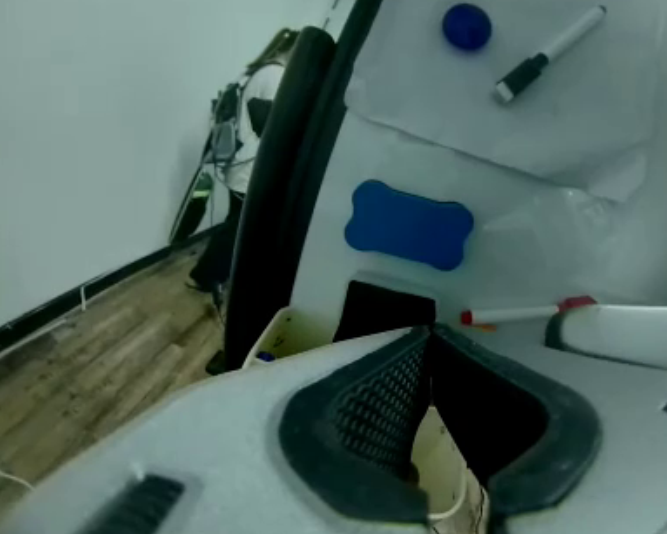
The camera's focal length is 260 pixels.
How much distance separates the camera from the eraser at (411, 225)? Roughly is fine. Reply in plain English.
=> About 14 cm.
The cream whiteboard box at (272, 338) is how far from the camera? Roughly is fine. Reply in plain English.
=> The cream whiteboard box at (272, 338) sits about 18 cm away.
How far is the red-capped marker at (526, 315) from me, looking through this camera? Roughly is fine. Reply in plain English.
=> About 15 cm from the camera.
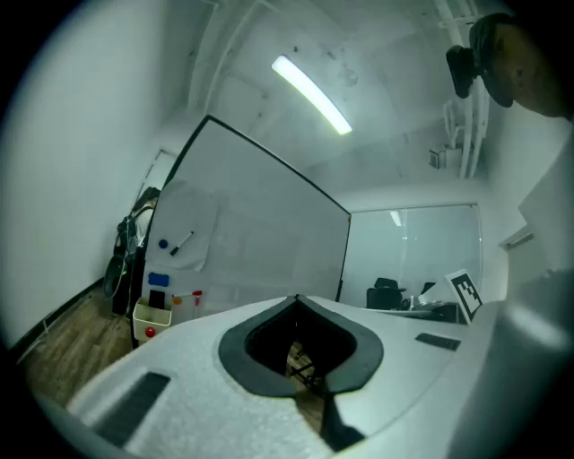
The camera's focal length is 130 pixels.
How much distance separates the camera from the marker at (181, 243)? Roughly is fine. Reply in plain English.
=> About 39 cm.
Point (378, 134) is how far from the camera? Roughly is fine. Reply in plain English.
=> Point (378, 134) sits about 185 cm away.
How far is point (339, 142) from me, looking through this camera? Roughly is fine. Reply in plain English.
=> About 232 cm from the camera.
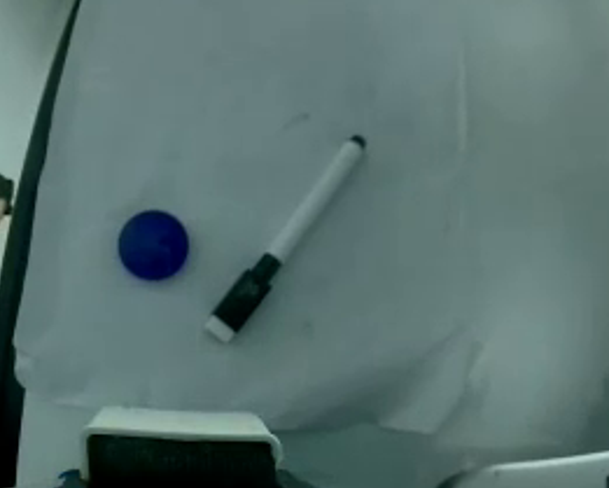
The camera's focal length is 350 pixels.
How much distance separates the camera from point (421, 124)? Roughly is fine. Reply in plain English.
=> About 20 cm.
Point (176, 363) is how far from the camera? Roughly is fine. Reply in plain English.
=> Point (176, 363) sits about 13 cm away.
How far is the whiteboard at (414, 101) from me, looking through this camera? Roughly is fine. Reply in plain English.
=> About 20 cm from the camera.
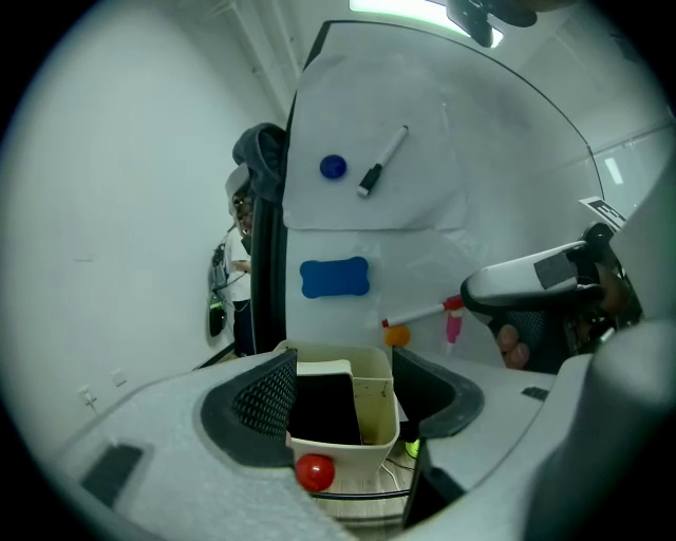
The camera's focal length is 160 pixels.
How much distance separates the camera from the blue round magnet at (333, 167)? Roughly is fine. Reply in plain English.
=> About 16 cm.
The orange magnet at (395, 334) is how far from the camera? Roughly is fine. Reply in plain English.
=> The orange magnet at (395, 334) sits about 17 cm away.
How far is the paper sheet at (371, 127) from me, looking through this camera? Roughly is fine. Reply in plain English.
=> About 16 cm from the camera.
